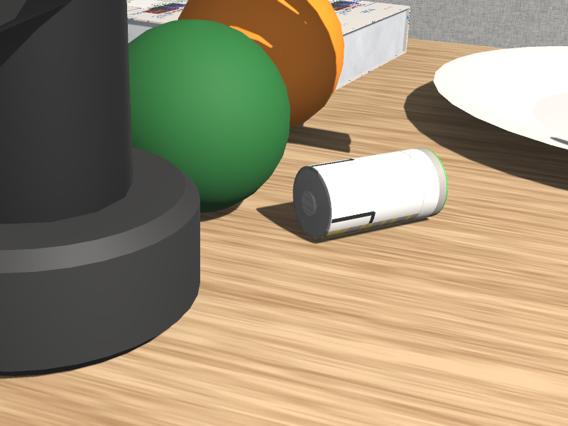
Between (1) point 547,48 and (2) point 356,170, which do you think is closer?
(2) point 356,170

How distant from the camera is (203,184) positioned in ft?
0.91

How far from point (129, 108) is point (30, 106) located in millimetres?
36

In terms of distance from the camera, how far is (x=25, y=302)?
0.20 m

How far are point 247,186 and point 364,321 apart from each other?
72mm

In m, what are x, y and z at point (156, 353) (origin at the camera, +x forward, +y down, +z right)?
(0.221, 0.037, -0.034)

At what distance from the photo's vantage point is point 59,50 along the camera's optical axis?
198 mm

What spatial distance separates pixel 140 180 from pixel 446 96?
0.21 m

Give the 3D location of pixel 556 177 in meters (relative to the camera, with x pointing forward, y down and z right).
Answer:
(0.360, -0.015, 0.118)

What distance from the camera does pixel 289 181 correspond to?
1.125 feet

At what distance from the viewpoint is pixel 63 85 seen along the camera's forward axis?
7.92 inches

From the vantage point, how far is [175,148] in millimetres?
270

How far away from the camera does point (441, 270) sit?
0.895ft

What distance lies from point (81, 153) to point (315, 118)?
0.23m

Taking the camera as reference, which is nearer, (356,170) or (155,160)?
(155,160)

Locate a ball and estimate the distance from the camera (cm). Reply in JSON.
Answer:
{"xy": [209, 107], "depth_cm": 26.8}

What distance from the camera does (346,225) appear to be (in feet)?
0.93

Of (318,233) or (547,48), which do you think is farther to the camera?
(547,48)
